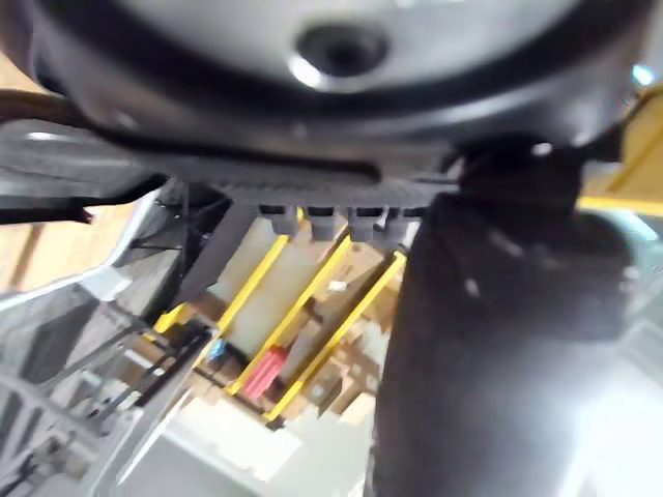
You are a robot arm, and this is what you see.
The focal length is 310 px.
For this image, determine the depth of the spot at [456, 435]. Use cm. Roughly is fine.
6 centimeters
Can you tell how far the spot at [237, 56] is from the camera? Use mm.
43 millimeters
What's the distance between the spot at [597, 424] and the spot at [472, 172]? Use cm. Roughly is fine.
4 centimeters
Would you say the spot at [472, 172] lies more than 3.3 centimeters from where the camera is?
Yes
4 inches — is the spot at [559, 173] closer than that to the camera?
Yes
